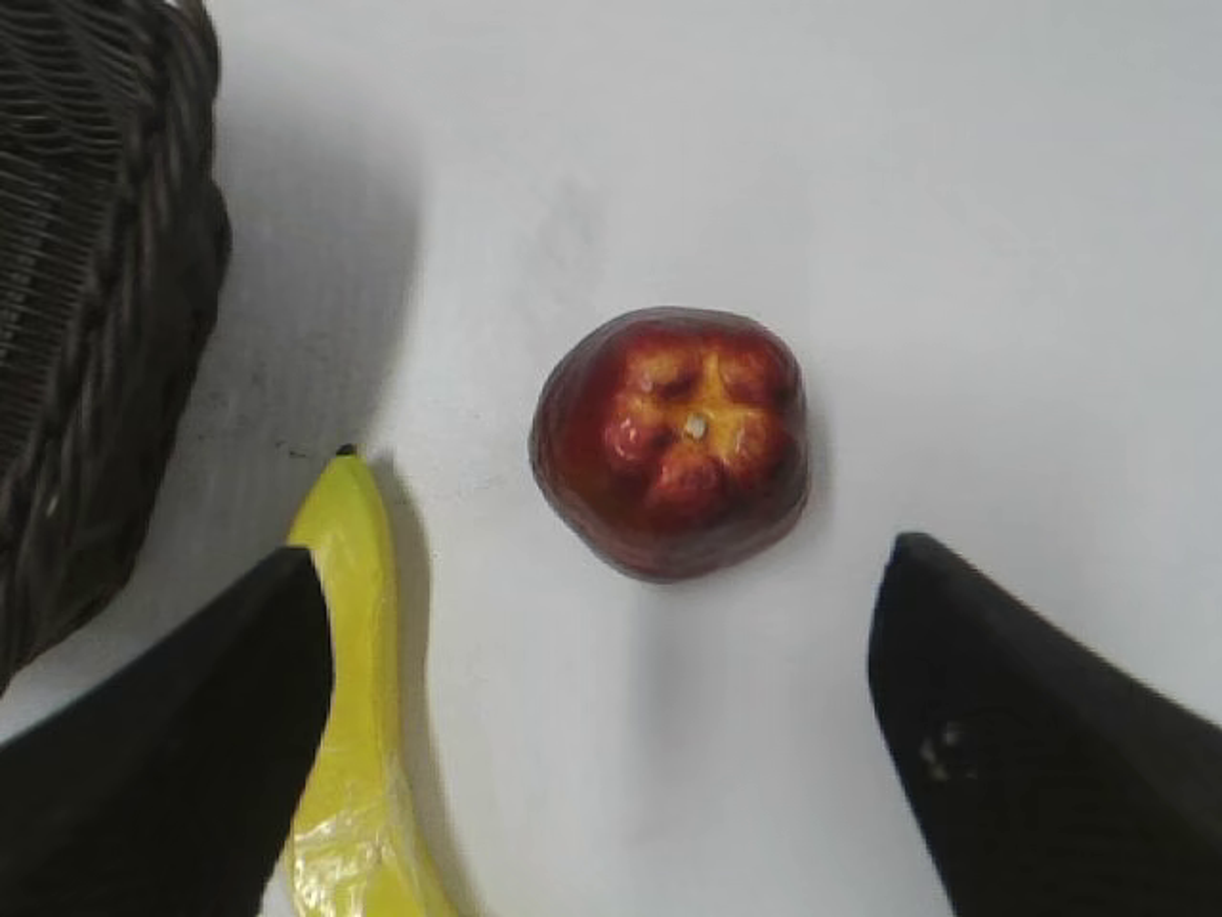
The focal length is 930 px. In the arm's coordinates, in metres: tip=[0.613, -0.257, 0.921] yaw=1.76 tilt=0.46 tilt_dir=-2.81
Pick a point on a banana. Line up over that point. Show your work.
Banana: at (361, 709)
Where the gripper would land: (626, 550)
Gap right in the picture ~ -0.066 m
Gap up in the picture ~ -0.041 m
Picture right, in the arm's axes = (cos(yaw), sin(yaw)) = (cos(1.76), sin(1.76)) = (-0.188, 0.982)
Picture up, in the arm's axes = (-sin(yaw), cos(yaw)) = (-0.982, -0.188)
Move = gap right * picture right + gap up * picture up = -0.066 * (-0.188, 0.982) + (-0.041) * (-0.982, -0.188) = (0.053, -0.057) m
New position = tip + move = (0.613, -0.257) + (0.053, -0.057) = (0.666, -0.314) m
Length of the move = sqrt(0.053**2 + (-0.057)**2) = 0.078 m
Already lined up (within 0.02 m)? 0.078 >= 0.02, so no
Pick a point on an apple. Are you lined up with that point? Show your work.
Apple: at (671, 442)
Where the gripper would land: (626, 550)
Gap right in the picture ~ 0.010 m
Gap up in the picture ~ 0.024 m
Picture right, in the arm's axes = (cos(yaw), sin(yaw)) = (cos(1.76), sin(1.76)) = (-0.188, 0.982)
Picture up, in the arm's axes = (-sin(yaw), cos(yaw)) = (-0.982, -0.188)
Move = gap right * picture right + gap up * picture up = 0.010 * (-0.188, 0.982) + 0.024 * (-0.982, -0.188) = (-0.025, 0.005) m
New position = tip + move = (0.613, -0.257) + (-0.025, 0.005) = (0.588, -0.252) m
Length of the move = sqrt((-0.025)**2 + 0.005**2) = 0.025 m
Lined up (within 0.02 m)? 0.025 >= 0.02, so no
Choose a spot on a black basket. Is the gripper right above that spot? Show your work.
Black basket: at (86, 304)
Where the gripper would land: (626, 550)
Gap right in the picture ~ -0.095 m
Gap up in the picture ~ 0.049 m
Picture right, in the arm's axes = (cos(yaw), sin(yaw)) = (cos(1.76), sin(1.76)) = (-0.188, 0.982)
Picture up, in the arm's axes = (-sin(yaw), cos(yaw)) = (-0.982, -0.188)
Move = gap right * picture right + gap up * picture up = -0.095 * (-0.188, 0.982) + 0.049 * (-0.982, -0.188) = (-0.030, -0.103) m
New position = tip + move = (0.613, -0.257) + (-0.030, -0.103) = (0.583, -0.360) m
Length of the move = sqrt((-0.030)**2 + (-0.103)**2) = 0.107 m
Lined up (within 0.02 m)? 0.107 >= 0.02, so no
